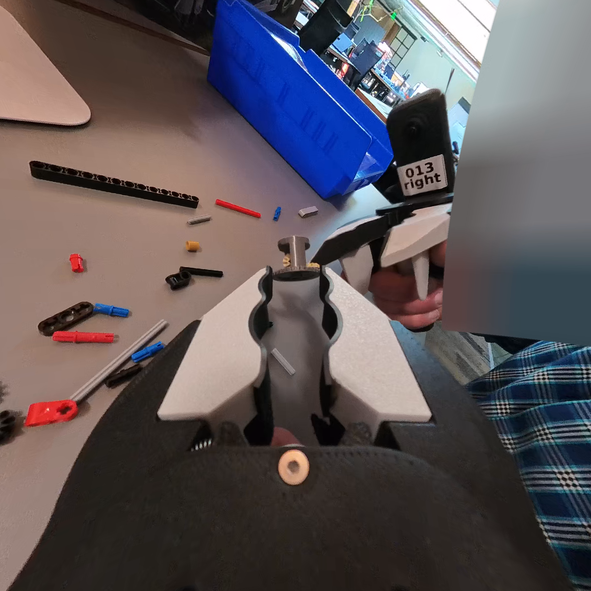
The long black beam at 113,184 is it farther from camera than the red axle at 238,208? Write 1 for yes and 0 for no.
0
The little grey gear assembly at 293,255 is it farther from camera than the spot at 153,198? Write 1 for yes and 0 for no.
0
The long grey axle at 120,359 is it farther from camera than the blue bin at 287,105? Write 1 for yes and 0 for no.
0
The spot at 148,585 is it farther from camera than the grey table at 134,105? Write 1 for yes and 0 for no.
0
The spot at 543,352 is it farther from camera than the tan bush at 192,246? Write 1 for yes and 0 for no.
1
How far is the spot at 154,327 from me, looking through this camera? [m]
about 0.146 m
